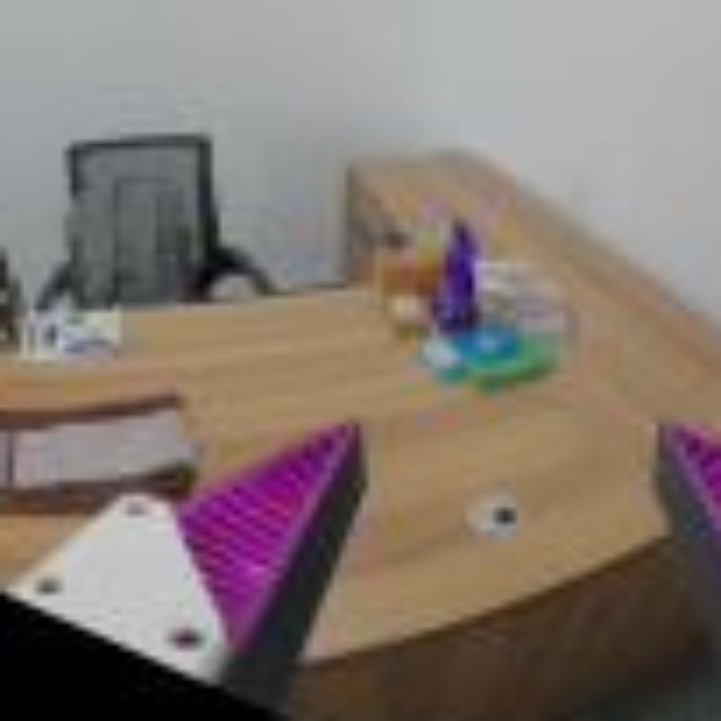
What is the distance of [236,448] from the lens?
33.71 inches

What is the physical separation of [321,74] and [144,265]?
105.2 cm

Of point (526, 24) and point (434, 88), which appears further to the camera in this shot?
point (434, 88)

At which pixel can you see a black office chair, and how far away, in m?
(151,215), 1.442 m

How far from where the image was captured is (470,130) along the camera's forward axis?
1971 millimetres

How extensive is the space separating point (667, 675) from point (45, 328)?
4.970ft

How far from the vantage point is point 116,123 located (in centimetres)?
189.7

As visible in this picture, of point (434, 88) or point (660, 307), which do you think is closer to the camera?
point (660, 307)

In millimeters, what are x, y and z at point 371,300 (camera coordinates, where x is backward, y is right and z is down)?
(-1199, 20, -115)

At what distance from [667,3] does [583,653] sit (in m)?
1.33

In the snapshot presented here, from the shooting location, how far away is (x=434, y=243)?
140.0cm

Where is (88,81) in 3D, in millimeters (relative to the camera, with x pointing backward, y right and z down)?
(-1786, -969, -836)

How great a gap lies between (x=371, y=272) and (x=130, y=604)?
5.676 ft

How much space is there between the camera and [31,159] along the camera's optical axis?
1857 millimetres

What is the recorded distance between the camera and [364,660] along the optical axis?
630mm

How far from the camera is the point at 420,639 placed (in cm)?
63.8

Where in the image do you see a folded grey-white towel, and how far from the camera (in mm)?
(67,455), 775 mm

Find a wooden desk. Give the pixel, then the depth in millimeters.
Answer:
(434, 455), 860 millimeters

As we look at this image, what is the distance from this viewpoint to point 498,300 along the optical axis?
1180 millimetres

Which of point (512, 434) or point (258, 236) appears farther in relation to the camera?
point (258, 236)

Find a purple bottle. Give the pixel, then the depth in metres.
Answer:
(455, 279), 1.061 metres
